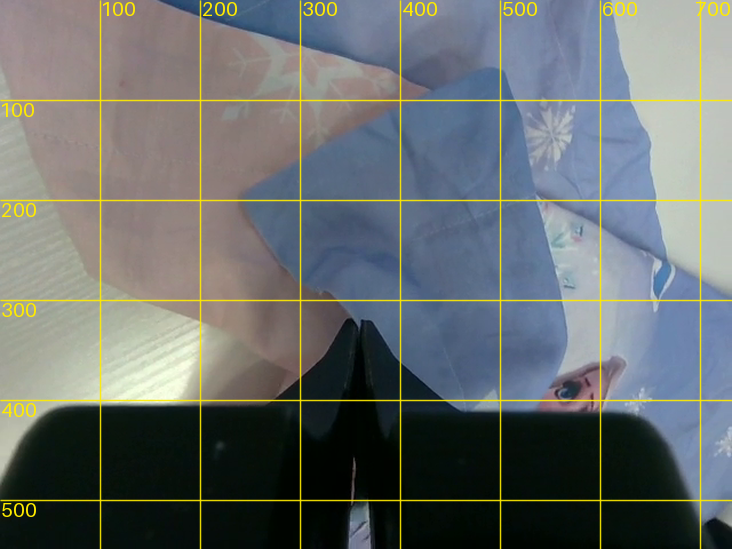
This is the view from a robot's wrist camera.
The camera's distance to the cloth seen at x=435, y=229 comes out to 18.0 centimeters.
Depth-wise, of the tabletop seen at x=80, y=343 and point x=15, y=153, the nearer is point x=15, y=153.
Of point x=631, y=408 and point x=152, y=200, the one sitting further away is point x=631, y=408.
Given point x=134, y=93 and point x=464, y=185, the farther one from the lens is point x=464, y=185.
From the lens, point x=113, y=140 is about 15.0 centimeters away.
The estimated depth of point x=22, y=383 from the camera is 17.3 centimeters.
